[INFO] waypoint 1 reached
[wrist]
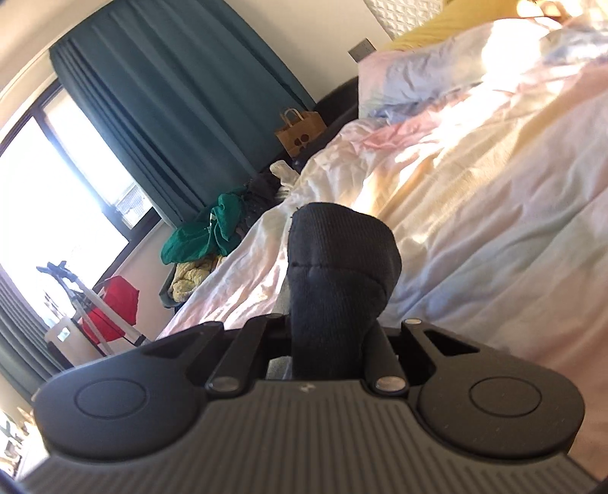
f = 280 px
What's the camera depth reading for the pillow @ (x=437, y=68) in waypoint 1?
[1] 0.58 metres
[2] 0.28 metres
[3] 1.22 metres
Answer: 1
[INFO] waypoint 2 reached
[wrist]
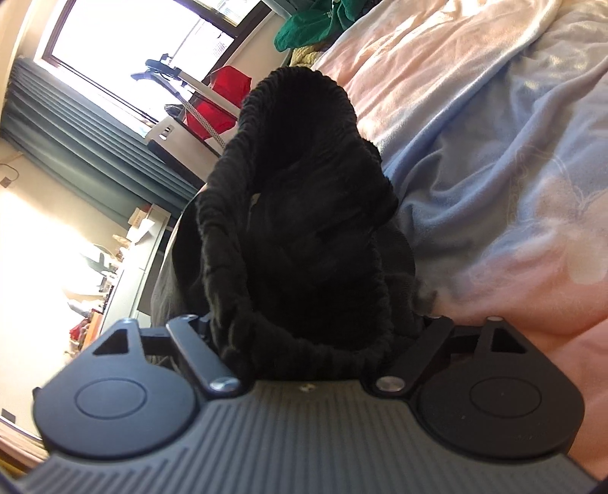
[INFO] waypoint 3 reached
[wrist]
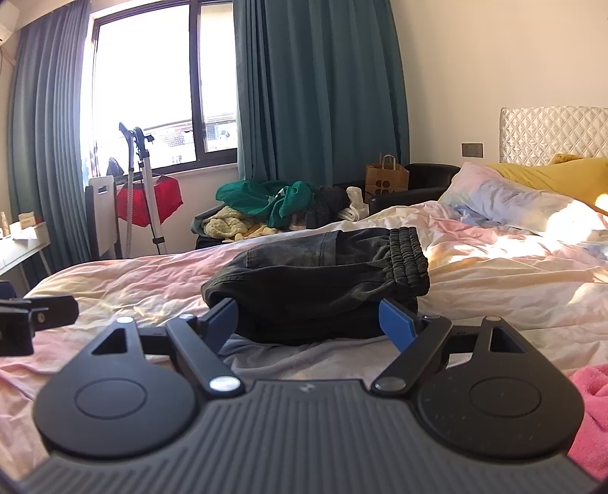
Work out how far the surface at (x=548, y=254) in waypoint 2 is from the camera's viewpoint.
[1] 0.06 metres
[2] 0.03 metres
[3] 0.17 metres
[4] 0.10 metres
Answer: 4
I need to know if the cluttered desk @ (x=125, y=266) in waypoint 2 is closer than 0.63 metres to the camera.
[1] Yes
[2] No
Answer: 2
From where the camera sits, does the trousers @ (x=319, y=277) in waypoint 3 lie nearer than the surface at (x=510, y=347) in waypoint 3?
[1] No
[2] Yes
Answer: 1
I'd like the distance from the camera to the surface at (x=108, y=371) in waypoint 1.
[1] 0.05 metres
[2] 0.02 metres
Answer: 1
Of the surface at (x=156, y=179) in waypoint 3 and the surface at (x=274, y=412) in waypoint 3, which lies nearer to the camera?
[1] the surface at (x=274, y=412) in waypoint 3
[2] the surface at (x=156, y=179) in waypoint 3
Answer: 1
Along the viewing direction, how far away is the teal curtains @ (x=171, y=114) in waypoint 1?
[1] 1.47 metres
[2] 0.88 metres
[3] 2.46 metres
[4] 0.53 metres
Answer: 1
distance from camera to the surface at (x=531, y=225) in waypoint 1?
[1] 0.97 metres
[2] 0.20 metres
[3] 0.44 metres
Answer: 2
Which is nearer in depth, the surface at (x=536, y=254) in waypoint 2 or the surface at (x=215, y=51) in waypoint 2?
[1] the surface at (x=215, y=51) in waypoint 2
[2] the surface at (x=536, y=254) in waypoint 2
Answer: 2
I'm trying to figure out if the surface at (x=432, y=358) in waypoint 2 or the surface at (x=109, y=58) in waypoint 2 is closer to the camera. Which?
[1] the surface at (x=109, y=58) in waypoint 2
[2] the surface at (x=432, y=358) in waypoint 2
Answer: 2
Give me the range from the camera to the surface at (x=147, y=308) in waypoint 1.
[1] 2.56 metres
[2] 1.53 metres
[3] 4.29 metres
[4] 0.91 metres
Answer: 2
